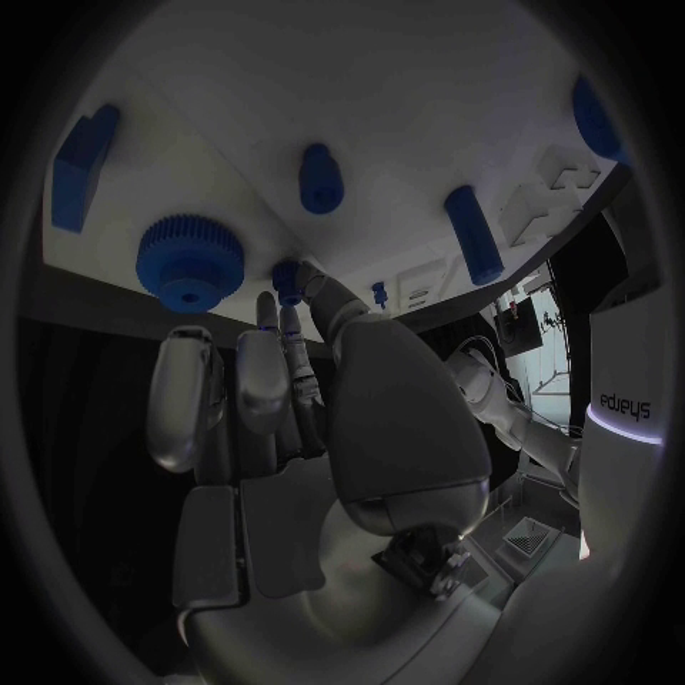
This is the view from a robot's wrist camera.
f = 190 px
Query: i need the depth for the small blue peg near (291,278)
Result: 11.6 cm
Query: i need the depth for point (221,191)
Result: 6.2 cm
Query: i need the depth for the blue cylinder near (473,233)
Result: 6.8 cm
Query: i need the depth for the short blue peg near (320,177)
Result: 4.6 cm
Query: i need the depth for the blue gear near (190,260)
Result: 7.1 cm
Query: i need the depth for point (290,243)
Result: 10.5 cm
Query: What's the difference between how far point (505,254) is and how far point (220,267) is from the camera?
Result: 7.5 cm
